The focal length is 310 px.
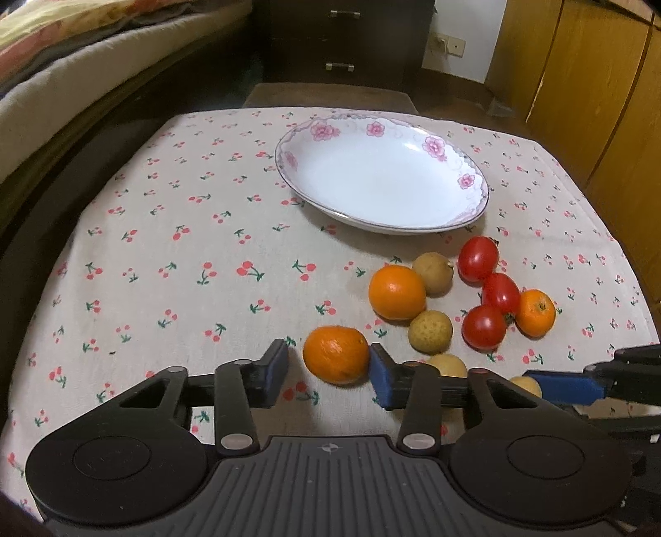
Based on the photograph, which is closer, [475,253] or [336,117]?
[475,253]

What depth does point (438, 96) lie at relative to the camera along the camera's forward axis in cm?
121.6

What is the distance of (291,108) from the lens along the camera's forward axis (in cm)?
37.4

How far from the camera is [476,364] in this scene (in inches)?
6.96

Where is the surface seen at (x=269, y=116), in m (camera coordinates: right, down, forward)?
(-0.079, -0.211, 0.355)

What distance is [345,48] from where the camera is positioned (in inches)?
31.70

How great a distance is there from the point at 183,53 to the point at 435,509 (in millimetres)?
611

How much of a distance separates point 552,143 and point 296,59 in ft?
3.007

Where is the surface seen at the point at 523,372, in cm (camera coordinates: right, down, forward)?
(13.2, 6.4, 17.3)

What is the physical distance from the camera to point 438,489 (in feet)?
0.149

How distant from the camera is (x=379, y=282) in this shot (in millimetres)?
178

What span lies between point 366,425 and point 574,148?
1041 mm

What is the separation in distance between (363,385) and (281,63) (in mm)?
1052

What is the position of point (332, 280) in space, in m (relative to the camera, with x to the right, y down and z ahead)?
(0.002, 0.001, 0.206)

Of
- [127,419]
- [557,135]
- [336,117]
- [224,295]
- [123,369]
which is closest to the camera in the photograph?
[127,419]

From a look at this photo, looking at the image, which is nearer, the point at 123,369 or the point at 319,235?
the point at 123,369

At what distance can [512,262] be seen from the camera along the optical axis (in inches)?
9.15

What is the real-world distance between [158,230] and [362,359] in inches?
7.24

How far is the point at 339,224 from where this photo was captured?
0.237 m

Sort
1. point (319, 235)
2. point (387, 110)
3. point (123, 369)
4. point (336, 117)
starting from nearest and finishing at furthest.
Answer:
1. point (123, 369)
2. point (319, 235)
3. point (336, 117)
4. point (387, 110)

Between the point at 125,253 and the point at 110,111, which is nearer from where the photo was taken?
the point at 125,253

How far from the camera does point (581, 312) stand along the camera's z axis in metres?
0.205

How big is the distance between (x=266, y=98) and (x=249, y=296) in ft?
1.254
